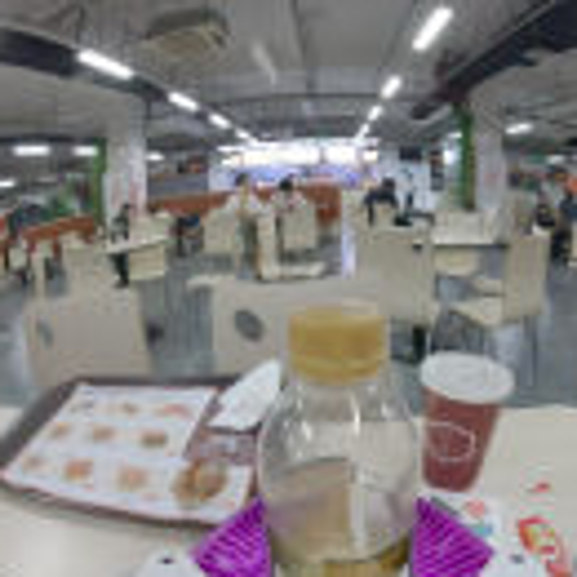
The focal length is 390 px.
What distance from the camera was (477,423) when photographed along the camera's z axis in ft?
0.963

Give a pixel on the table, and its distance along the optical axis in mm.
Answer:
(46, 557), 253 mm

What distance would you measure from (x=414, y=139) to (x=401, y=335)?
5982 mm

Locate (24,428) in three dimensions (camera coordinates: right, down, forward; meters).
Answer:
(-0.411, 0.185, 0.453)

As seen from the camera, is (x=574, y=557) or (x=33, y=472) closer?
(x=574, y=557)

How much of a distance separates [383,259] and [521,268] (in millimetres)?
655

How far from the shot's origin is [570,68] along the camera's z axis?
3.874m

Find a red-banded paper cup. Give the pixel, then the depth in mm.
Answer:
[463, 419], 296 mm

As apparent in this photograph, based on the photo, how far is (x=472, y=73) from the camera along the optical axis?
4554 mm

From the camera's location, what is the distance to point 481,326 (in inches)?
64.79

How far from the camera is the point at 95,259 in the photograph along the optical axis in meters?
2.212

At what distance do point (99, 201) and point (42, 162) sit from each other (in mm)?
2229

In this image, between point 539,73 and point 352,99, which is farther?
point 352,99

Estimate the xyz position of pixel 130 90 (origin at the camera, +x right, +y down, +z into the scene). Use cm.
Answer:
(-249.1, -309.2, 498.6)

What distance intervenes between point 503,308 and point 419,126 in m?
6.725

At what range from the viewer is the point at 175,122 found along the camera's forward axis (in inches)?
288.84

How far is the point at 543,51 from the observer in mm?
3079

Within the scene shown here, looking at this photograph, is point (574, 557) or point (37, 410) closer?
point (574, 557)

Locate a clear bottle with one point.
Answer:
[339,477]

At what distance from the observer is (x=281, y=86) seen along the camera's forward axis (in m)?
6.700
